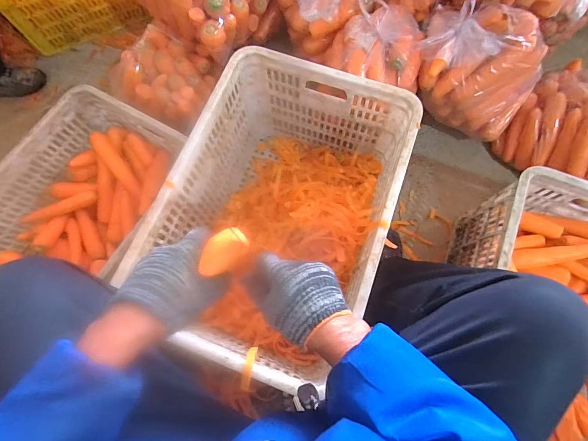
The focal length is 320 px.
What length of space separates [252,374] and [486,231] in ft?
1.908

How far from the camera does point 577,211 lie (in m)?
0.713

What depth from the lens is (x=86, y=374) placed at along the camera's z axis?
0.267 m

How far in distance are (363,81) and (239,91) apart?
29.1 cm

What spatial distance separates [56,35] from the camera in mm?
1105

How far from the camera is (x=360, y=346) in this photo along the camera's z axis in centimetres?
32.1

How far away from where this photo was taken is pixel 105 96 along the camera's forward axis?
2.394 feet

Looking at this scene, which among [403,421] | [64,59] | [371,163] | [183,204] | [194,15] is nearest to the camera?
[403,421]

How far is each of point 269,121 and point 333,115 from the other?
8.31 inches

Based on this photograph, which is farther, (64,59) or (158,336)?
(64,59)

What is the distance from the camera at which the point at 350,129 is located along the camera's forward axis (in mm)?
842

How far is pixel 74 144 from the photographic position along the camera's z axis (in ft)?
2.662

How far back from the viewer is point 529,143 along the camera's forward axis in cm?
89.4

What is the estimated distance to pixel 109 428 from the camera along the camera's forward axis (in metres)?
0.271

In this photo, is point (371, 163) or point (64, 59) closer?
point (371, 163)

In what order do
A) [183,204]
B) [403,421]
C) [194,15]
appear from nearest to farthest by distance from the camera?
1. [403,421]
2. [183,204]
3. [194,15]

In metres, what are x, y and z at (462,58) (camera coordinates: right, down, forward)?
(0.393, -0.377, 0.741)

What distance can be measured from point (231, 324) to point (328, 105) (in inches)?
22.45

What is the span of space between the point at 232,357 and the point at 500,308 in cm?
38.6

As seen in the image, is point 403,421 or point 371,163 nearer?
point 403,421

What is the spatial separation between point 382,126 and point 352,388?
647mm

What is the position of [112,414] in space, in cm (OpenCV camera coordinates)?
(-15.6, 16.7, 27.5)

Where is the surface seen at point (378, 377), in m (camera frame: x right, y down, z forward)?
(0.081, 0.151, 0.306)
